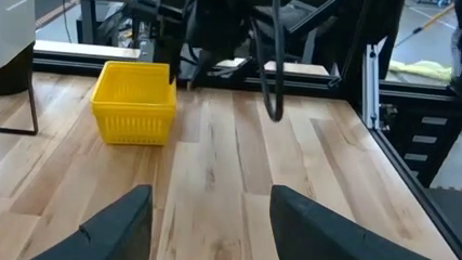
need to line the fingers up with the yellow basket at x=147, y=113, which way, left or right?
left
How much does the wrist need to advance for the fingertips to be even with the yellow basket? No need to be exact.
35 centimeters
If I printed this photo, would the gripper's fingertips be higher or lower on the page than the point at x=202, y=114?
lower
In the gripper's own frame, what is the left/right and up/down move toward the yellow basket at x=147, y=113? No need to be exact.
left 6 centimeters; down 7 centimeters
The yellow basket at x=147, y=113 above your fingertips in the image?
yes
